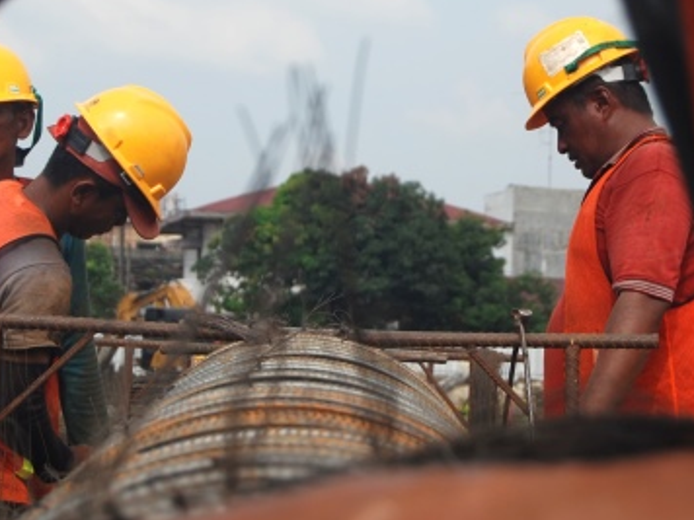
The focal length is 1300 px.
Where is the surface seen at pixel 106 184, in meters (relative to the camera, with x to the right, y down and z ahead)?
(-1.09, -0.35, 5.91)

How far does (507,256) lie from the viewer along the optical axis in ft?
162

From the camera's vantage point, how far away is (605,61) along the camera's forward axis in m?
5.77

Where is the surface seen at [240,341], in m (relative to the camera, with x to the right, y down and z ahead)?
(-0.31, 0.24, 3.85)

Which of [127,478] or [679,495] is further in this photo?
[127,478]

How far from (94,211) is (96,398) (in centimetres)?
86

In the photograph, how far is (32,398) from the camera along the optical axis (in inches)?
200

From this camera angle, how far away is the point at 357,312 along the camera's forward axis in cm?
272

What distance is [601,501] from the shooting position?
73cm

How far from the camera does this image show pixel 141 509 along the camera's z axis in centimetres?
142

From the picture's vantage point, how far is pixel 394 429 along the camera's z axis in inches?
89.9

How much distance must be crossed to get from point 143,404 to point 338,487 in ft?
6.03

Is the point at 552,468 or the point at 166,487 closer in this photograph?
the point at 552,468

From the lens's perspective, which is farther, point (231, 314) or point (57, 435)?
point (57, 435)

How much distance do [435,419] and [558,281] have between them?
42777 mm

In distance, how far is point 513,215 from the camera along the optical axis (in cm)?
4837

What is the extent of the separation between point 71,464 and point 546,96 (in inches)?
103

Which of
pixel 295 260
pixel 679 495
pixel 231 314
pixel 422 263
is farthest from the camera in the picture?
pixel 422 263

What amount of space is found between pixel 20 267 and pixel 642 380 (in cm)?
248

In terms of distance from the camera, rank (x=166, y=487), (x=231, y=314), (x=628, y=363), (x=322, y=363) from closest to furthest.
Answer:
(x=166, y=487) → (x=322, y=363) → (x=231, y=314) → (x=628, y=363)

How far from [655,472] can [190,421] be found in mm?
1360

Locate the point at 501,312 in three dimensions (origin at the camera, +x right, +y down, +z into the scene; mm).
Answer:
(3886, 1314, 32471)

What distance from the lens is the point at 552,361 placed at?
209 inches
